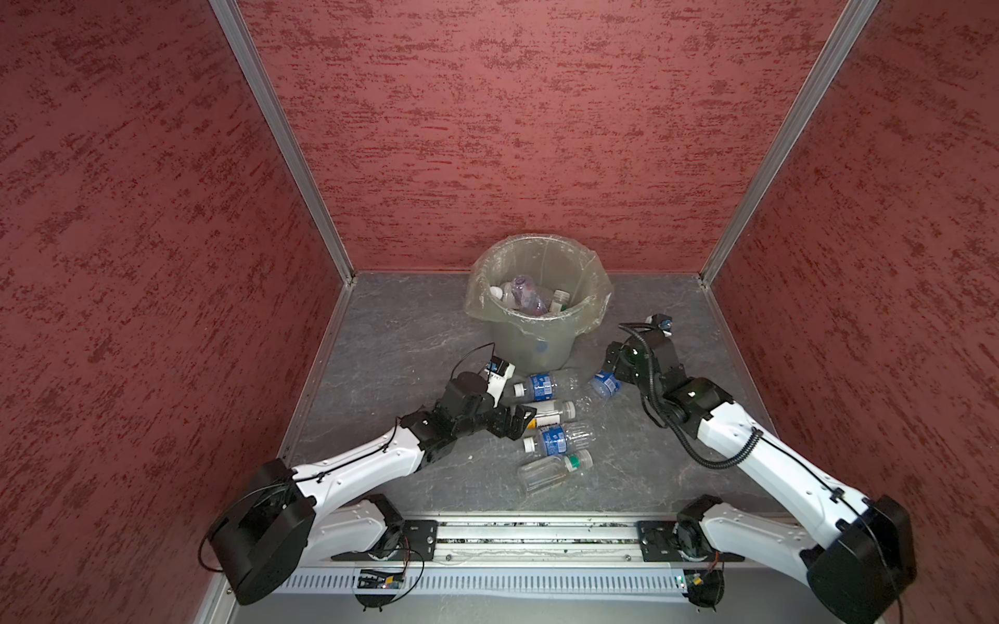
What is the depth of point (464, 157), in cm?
95.3
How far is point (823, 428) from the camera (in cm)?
81.3
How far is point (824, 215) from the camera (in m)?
0.81
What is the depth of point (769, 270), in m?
0.99
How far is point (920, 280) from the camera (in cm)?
62.1
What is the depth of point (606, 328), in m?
1.11
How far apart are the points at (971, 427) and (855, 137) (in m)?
0.55
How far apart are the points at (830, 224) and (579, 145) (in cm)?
56.8
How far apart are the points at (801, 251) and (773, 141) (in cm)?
28.1
